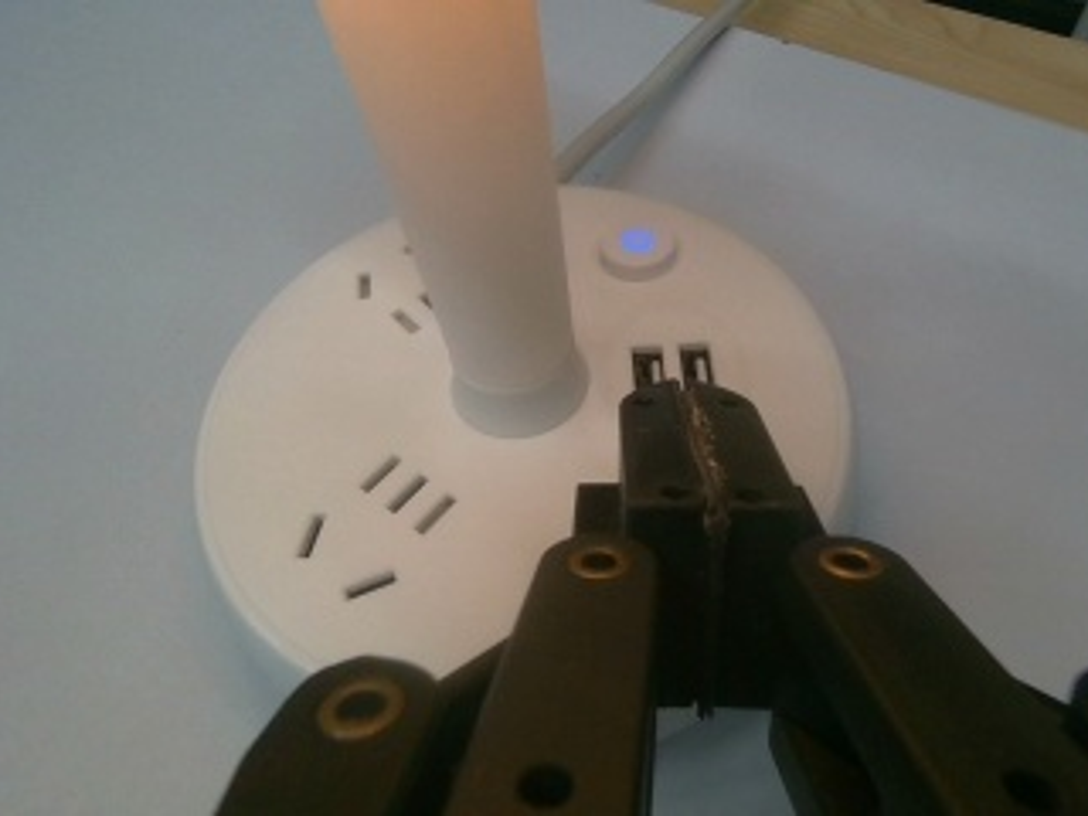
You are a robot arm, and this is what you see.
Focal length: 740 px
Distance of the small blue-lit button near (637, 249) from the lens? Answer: 14.9cm
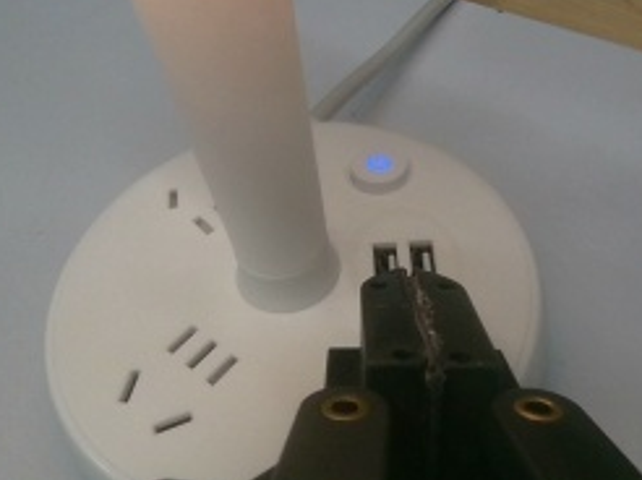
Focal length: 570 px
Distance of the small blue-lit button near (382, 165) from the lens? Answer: 15.2cm
